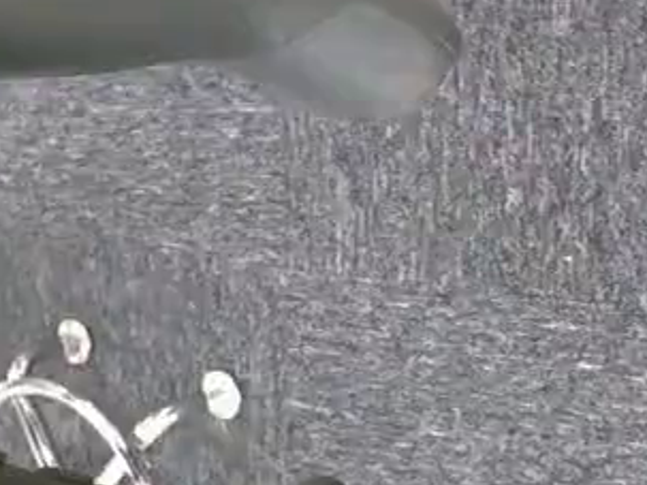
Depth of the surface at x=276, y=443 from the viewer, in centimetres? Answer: 89.4 centimetres.
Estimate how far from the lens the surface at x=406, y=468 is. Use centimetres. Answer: 80.3 centimetres.
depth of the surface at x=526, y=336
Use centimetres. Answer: 71.3 centimetres.
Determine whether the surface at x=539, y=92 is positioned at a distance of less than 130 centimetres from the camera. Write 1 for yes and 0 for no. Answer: 1
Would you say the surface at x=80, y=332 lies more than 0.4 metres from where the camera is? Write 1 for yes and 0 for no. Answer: 1
